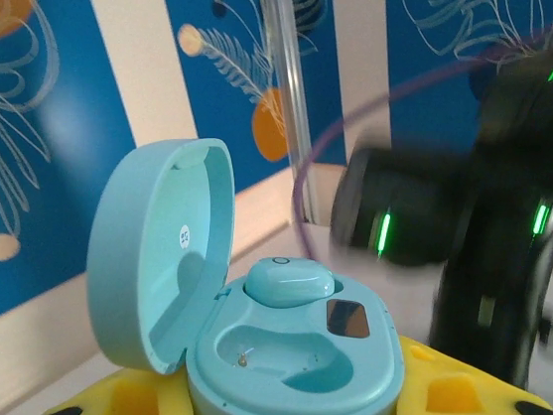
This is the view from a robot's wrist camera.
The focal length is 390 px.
Tell me the distance from the viewpoint to the surface at column 143, row 79. Round it. 0.65 m.
Depth reading at the surface at column 332, row 257? Round it. 0.79 m.
Which lies at a shorter distance from the camera: the light-blue oval plastic charging case located at column 296, row 372 or the surface at column 366, row 172? The light-blue oval plastic charging case located at column 296, row 372.
I'd like the distance from the camera to the surface at column 400, row 153. Round it. 0.19 m.
